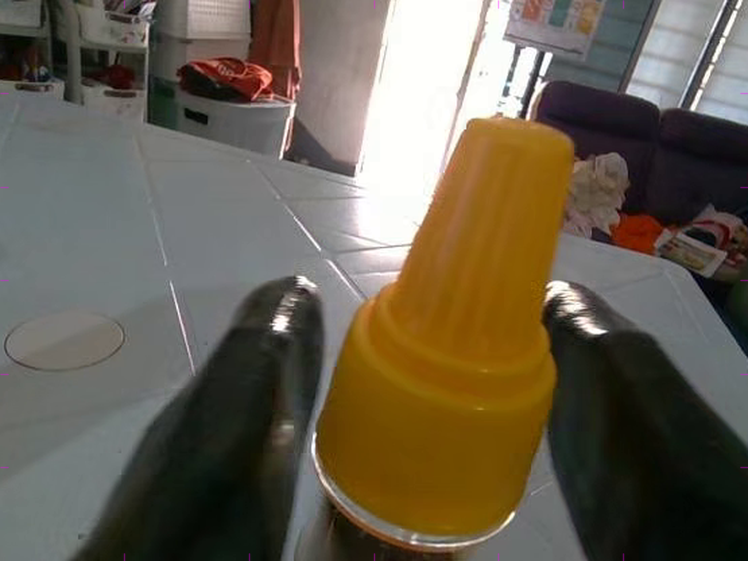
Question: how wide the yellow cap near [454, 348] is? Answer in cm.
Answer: 2.4

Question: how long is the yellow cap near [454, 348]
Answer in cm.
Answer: 5.3

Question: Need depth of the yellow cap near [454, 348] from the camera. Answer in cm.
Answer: 6.5

